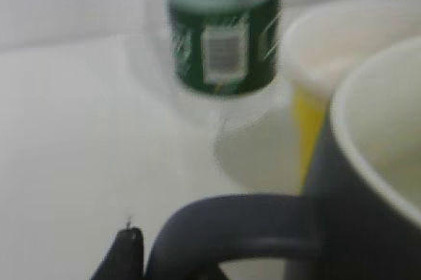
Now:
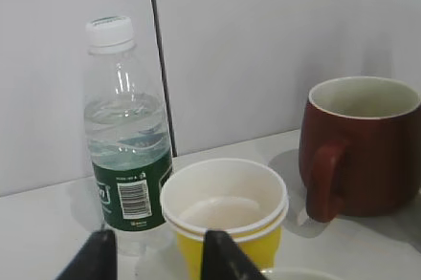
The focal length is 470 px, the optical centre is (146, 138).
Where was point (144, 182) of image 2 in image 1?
[241, 29]
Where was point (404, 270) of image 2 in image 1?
out of view
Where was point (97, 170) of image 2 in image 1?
[174, 9]
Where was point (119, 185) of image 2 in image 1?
[206, 29]
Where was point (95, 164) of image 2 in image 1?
[172, 0]
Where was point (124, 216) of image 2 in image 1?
[209, 73]
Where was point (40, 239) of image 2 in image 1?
[92, 99]
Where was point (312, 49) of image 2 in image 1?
out of view
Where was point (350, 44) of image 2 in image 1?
out of view
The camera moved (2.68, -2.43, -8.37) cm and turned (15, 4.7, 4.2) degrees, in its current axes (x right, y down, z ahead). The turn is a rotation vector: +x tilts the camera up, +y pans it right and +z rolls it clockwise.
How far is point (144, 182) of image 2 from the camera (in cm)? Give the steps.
Match in image 1: (241, 29)
Lens distortion: small
Corrected for the turn = (241, 29) rotated by (-15, -4.7, -4.2) degrees = (196, 149)
Parallax in x = 196 - 144 = 52 px
Pixels from centre = 196 - 146 = 50 px
Depth = (focal length * move right - pixels from centre * move ahead) / parallax = (470 * 2.68 - 50 * (-8.37)) / 52 = (1259.6 - (-418.5)) / 52 = 1678.1 / 52 = 32.3 cm
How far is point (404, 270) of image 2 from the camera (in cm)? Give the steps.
Match in image 1: out of view, so can't triangulate
Estimated depth: about 30.6 cm
